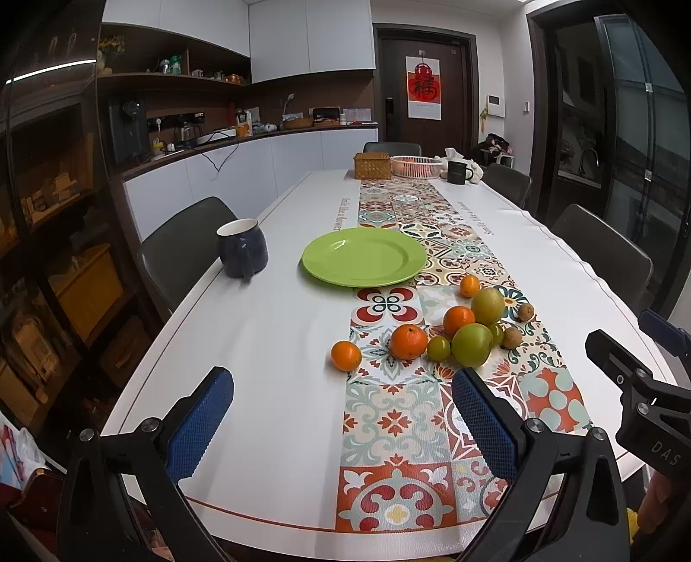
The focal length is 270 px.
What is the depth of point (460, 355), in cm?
25.8
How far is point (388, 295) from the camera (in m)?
0.392
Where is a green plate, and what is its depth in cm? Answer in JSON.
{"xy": [361, 256], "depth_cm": 48.2}
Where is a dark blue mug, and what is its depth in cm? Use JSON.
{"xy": [243, 252], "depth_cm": 40.4}
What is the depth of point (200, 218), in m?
0.569
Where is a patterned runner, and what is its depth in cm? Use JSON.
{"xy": [413, 469], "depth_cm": 18.7}
